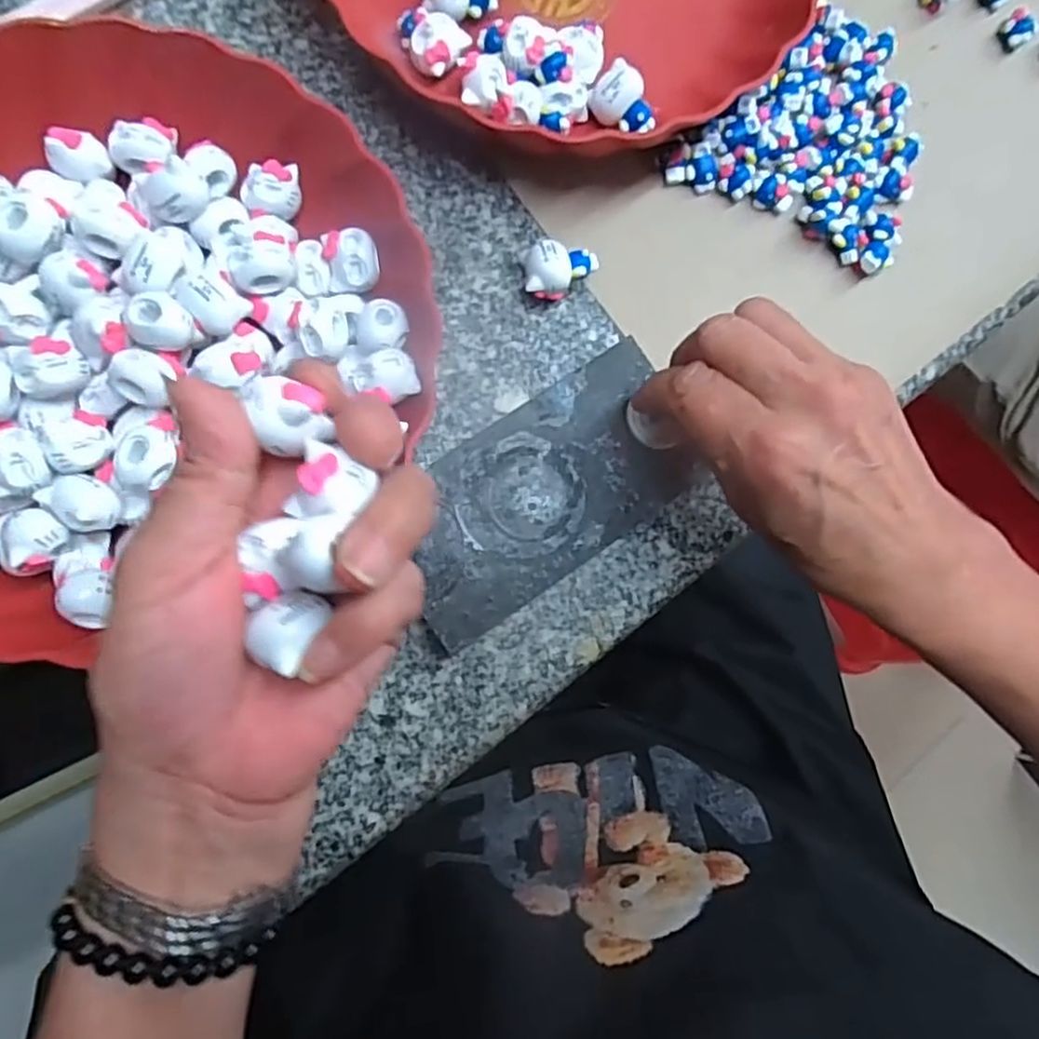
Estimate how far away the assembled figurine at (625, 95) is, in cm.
33.5
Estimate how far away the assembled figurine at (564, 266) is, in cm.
32.4
